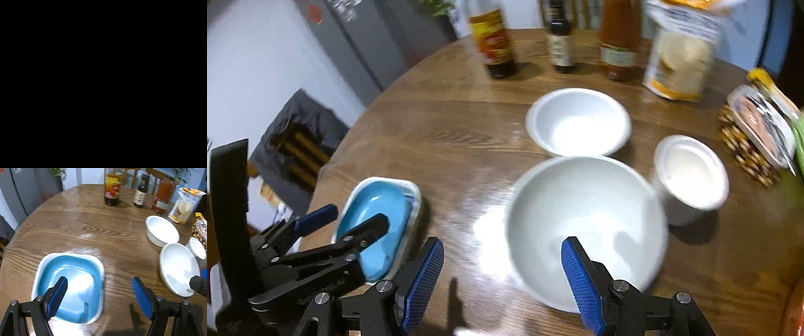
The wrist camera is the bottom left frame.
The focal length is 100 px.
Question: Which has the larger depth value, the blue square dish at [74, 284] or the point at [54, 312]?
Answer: The blue square dish at [74, 284].

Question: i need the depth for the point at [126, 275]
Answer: About 22.8 cm.

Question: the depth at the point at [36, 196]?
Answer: About 83.1 cm.

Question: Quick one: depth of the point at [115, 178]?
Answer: About 27.5 cm.

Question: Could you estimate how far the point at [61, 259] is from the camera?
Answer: About 21.2 cm.

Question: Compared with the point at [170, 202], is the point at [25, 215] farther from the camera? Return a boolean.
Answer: True

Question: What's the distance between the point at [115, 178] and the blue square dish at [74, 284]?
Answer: About 34.7 cm.

